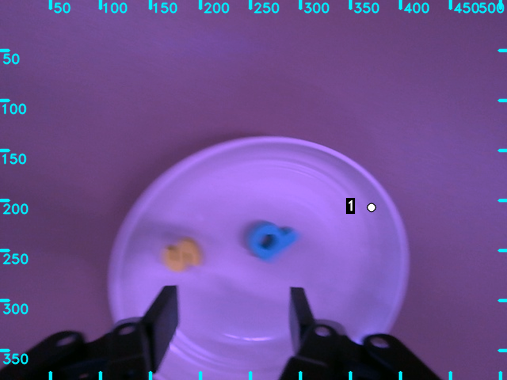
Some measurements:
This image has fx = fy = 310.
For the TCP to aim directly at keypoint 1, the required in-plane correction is 3.6 inches to the right and 1.7 inches up.
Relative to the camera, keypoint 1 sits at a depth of 8.3 inches.
